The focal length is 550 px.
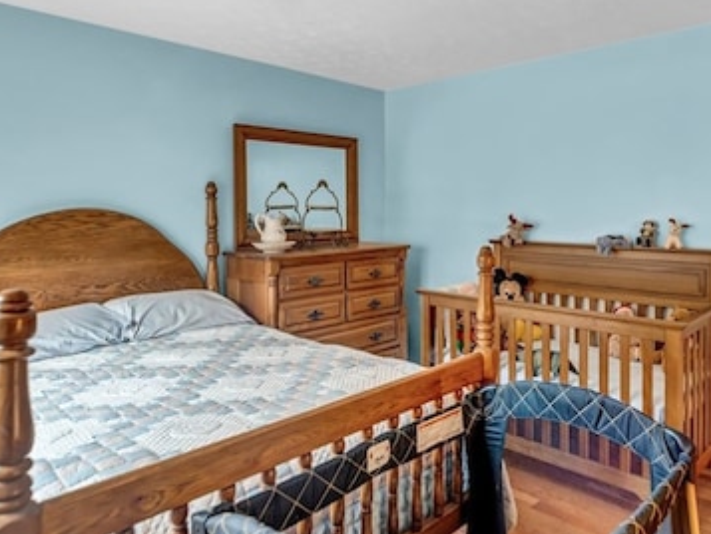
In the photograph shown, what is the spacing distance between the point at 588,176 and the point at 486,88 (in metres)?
1.00

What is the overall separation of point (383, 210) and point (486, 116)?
4.02 ft

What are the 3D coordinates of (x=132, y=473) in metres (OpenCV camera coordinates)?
(-0.38, 0.36, 1.12)

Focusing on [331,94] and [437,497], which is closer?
[437,497]

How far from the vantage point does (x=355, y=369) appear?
2.32 meters

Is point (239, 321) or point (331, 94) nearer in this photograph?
point (239, 321)

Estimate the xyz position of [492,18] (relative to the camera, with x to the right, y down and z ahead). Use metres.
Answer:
(0.70, -1.25, 2.59)

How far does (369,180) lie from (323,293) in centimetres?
127

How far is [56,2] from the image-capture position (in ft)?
8.80

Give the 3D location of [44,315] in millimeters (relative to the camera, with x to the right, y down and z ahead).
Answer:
(-1356, 195, 2774)

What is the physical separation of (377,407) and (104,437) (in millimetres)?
788

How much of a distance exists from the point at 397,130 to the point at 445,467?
3.06m

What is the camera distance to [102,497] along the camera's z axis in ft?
3.52

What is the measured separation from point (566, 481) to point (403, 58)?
257 centimetres

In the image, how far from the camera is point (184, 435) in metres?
1.74

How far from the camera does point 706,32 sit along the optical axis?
2.47 metres

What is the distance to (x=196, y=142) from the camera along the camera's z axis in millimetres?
3407

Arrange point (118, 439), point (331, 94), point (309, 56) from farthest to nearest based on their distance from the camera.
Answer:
point (331, 94)
point (309, 56)
point (118, 439)

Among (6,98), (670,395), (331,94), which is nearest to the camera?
(670,395)

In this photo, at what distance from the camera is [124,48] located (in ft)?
10.1

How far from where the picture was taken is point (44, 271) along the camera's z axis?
2.92m

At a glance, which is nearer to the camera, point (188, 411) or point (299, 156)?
point (188, 411)

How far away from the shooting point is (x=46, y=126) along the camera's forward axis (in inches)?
115
